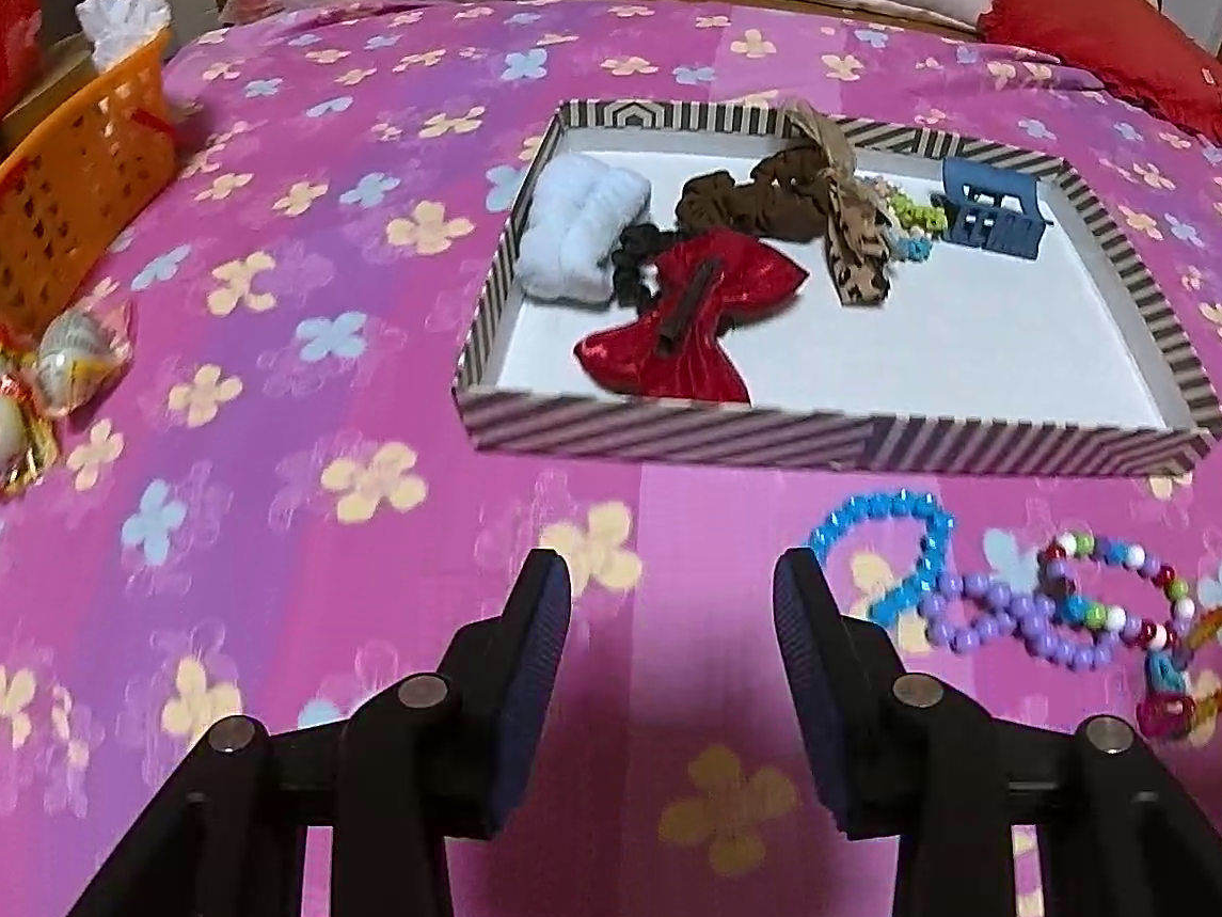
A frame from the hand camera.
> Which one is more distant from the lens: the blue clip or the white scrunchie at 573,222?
The blue clip.
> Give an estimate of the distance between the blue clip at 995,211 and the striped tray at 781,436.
~203 mm.
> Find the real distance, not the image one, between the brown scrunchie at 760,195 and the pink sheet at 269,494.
~266 mm.
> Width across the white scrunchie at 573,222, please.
~42 mm.
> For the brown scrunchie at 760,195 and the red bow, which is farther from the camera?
The brown scrunchie.
